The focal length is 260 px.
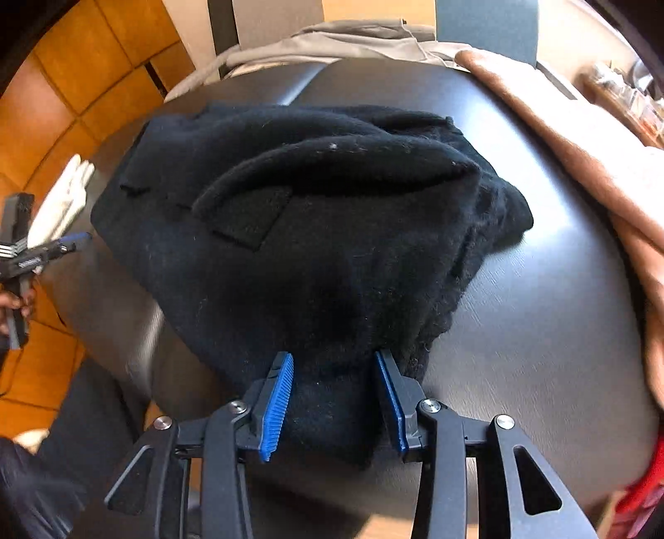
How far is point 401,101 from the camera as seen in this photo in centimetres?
21.9

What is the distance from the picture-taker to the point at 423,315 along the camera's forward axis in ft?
0.378

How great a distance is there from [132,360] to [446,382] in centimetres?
21.2

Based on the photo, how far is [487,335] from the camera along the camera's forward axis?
5.03 inches

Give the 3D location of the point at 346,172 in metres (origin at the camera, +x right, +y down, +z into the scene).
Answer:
(0.009, -0.070, 0.139)

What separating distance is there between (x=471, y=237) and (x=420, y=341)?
62 mm

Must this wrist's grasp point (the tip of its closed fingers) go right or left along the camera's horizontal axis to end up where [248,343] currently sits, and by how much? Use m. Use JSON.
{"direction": "left", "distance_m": 0.045}

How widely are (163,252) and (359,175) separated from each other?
0.484ft

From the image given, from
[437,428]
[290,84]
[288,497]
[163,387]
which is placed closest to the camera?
[437,428]

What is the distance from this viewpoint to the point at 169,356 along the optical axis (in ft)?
0.467

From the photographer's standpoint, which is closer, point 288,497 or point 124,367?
point 288,497

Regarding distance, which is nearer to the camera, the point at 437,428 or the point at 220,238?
the point at 437,428

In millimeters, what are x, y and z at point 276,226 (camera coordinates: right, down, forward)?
(-32, -38, 145)

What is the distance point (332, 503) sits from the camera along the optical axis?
10.3 cm

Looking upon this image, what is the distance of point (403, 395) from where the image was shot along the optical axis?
8.2cm

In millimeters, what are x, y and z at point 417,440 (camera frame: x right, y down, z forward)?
(26, 45, 64)

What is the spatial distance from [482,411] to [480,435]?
6.7cm

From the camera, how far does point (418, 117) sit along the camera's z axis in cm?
17.3

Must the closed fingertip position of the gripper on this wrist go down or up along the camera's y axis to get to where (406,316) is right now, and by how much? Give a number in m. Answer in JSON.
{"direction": "up", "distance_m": 0.024}

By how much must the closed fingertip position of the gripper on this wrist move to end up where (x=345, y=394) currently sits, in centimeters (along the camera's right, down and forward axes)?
(0.6, 1.4, -1.3)

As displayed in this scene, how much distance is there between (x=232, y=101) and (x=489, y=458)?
466 mm

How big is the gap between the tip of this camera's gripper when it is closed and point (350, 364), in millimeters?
14

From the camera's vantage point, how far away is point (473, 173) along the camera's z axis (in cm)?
12.2

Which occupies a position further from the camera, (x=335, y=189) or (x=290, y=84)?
(x=290, y=84)

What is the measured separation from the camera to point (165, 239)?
0.163 metres

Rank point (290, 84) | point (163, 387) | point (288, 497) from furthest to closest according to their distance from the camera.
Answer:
point (290, 84) → point (163, 387) → point (288, 497)
